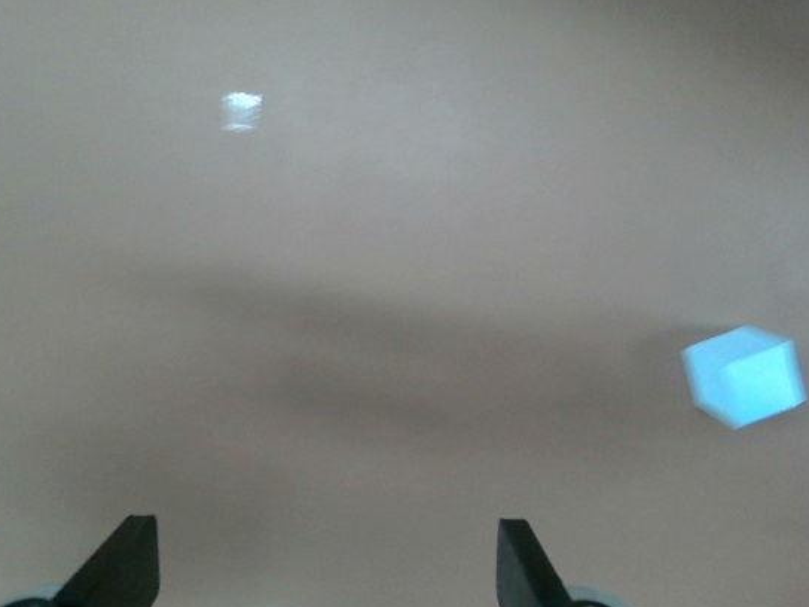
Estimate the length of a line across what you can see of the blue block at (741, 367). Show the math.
True span ≈ 8.6 cm
Edges: (730, 332), (759, 420)
Apparent span = √((759 - 730)² + (420 - 332)²) = 93 px
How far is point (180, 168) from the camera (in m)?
0.51
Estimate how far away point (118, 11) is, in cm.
48.0
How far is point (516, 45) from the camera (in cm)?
49.3
